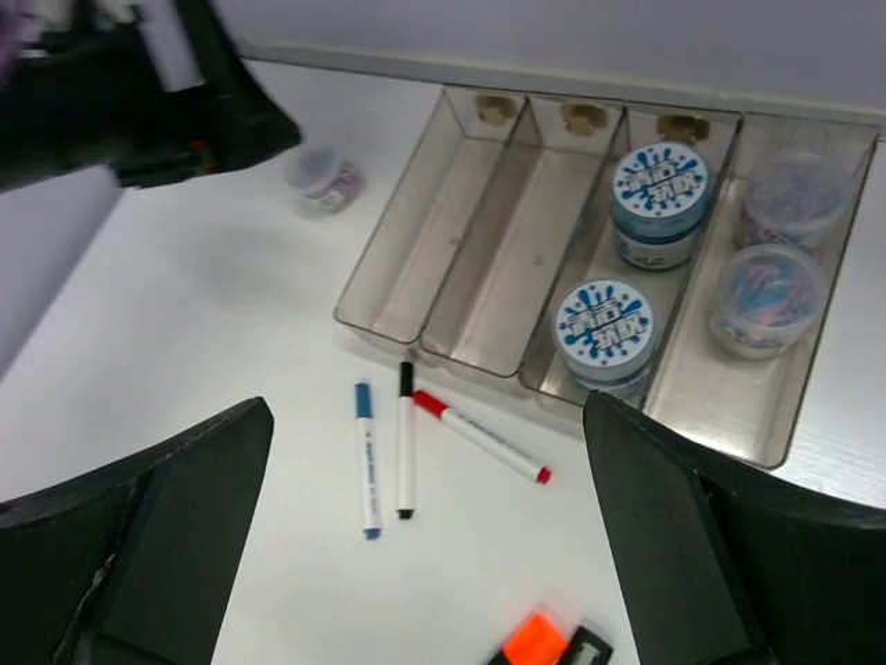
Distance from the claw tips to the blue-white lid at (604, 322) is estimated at 21 cm.
